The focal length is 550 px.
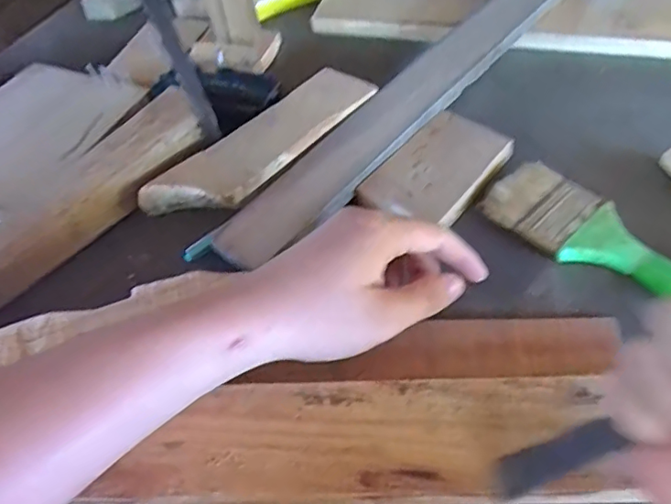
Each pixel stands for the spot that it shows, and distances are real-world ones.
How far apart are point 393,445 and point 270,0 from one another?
0.442 meters

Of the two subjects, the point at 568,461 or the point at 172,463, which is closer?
the point at 568,461

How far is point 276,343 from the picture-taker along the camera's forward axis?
0.280 m

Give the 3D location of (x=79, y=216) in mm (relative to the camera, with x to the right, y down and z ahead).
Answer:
(-181, -25, 403)

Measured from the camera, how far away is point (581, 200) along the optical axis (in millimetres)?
376

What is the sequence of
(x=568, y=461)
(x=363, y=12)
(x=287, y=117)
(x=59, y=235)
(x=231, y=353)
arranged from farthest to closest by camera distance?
1. (x=363, y=12)
2. (x=287, y=117)
3. (x=59, y=235)
4. (x=231, y=353)
5. (x=568, y=461)

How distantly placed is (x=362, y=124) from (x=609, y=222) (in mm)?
200

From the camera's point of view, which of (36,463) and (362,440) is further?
(362,440)

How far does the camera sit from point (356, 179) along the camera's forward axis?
0.409m

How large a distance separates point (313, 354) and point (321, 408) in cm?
3.1

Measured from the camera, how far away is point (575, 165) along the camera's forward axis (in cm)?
42.3

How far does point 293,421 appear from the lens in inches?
11.57

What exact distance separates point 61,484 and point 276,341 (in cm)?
11.5

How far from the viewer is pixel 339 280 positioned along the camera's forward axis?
284mm

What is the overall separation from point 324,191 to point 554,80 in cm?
23.4

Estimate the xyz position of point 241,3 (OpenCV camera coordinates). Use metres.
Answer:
(-0.091, -0.241, 0.536)

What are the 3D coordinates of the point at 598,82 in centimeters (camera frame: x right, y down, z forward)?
(23.0, -14.8, 46.2)

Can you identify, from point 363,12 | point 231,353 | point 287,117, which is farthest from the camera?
point 363,12

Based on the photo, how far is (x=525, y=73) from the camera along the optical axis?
0.466 metres

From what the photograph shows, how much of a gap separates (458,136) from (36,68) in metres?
0.405

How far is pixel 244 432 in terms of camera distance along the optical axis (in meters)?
0.293

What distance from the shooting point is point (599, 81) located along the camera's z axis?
463mm

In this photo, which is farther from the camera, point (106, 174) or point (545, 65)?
point (545, 65)
